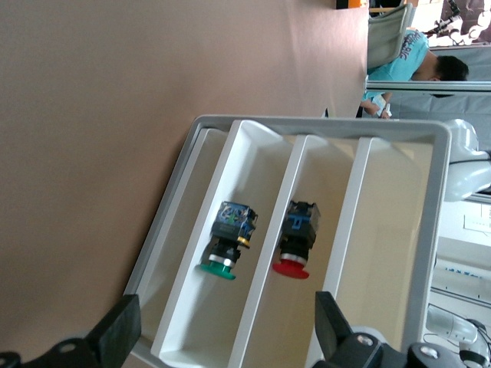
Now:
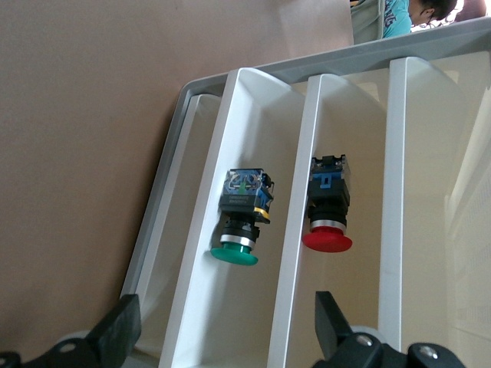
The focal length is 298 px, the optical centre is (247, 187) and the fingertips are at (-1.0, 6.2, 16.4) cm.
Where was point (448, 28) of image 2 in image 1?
[406, 123]
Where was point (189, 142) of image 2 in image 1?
[195, 168]
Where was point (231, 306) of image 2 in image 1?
[211, 308]
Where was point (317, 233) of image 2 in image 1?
[284, 264]
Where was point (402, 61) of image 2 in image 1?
[368, 140]
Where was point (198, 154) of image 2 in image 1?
[201, 178]
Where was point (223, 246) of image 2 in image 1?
[210, 264]
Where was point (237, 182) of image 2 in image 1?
[228, 213]
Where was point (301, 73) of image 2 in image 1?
[292, 130]
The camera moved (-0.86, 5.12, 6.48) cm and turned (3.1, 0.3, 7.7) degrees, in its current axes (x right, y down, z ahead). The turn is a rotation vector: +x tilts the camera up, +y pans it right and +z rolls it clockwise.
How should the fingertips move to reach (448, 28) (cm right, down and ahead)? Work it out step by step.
In image 1: (406, 123)
Lens distortion: small
With the camera's turn undone = (406, 123) rotated by (-3.1, -0.3, -7.7) degrees = (393, 120)
Disparity in y = 120 - 28 = 92 px
Pixels from centre = 120 - 187 = -67 px
Depth = (focal length * move down - pixels from centre * move ahead) / disparity = (298 * 5.12 - (-67) * 6.48) / 92 = (1525.76 - (-434.16)) / 92 = 1959.92 / 92 = 21.3 cm
Right of the camera ~ 14.5 cm
Down from the camera ~ -11.5 cm
From the fingertips = (right, down, depth) - fingertips = (14.5, -11.5, 21.3) - (-1.0, 6.2, 16.4) = (15.5, -17.7, 4.9) cm
Would closing now pinch that exact spot? no
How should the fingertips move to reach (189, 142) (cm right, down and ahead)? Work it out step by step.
In image 1: (195, 168)
Lens distortion: small
With the camera's turn undone = (195, 168) rotated by (-3.1, -0.3, -7.7) degrees = (192, 191)
Disparity in y = 191 - 142 = 49 px
Pixels from centre = 191 - 187 = 4 px
Depth = (focal length * move down - pixels from centre * move ahead) / disparity = (298 * 5.12 - 4 * 6.48) / 49 = (1525.76 - 25.92) / 49 = 1499.84 / 49 = 30.6 cm
Right of the camera = (x - centre x) * depth / focal length = (189 - 247) * 30.6 / 298 = -6.0 cm
Down from the camera = (y - centre y) * depth / focal length = (142 - 187) * 30.6 / 298 = -4.6 cm
From the fingertips = (right, down, depth) - fingertips = (-6.0, -4.6, 30.6) - (-1.0, 6.2, 16.4) = (-5.0, -10.8, 14.2) cm
Would closing now pinch that exact spot? no
